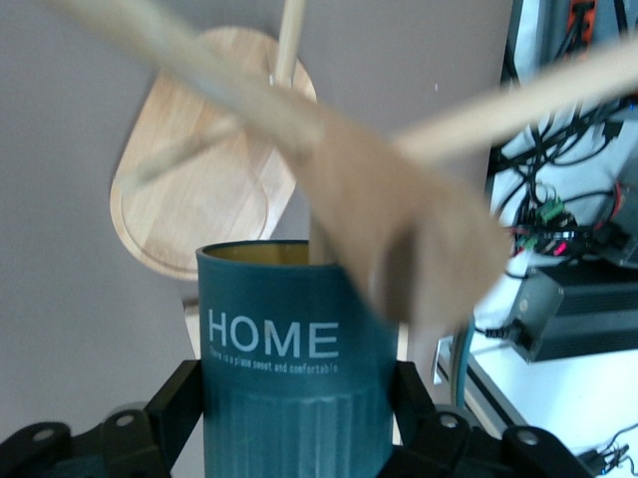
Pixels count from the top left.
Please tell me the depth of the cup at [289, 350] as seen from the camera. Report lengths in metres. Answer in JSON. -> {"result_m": 0.115}
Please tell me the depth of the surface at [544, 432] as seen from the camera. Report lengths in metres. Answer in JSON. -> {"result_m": 0.103}
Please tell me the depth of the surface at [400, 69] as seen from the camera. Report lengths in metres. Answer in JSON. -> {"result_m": 0.331}
